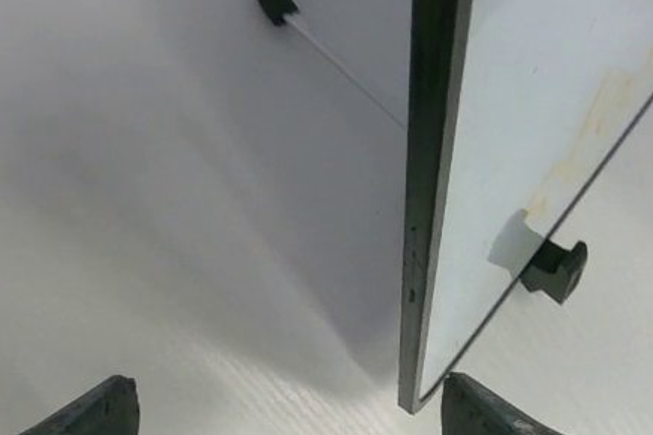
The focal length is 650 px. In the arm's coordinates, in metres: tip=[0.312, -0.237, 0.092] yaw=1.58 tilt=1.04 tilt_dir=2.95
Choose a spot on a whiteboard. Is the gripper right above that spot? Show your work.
Whiteboard: at (499, 78)
Spot straight below the gripper: (219, 387)
Gap right in the image ≈ 0.010 m
Gap up in the image ≈ 0.043 m
Image right, in the arm's axes = (cos(yaw), sin(yaw)) = (cos(1.58), sin(1.58)) = (-0.009, 1.000)
Image up, in the arm's axes = (-sin(yaw), cos(yaw)) = (-1.000, -0.009)
Move = gap right · image right + gap up · image up = 0.010 · (-0.009, 1.000) + 0.043 · (-1.000, -0.009) = (-0.043, 0.010) m
New position = tip + move = (0.312, -0.237) + (-0.043, 0.010) = (0.269, -0.227) m
Distance to move = √((-0.043)² + 0.010²) = 0.044 m
Lined up (within 0.02 m)? 0.044 ≥ 0.02, so no
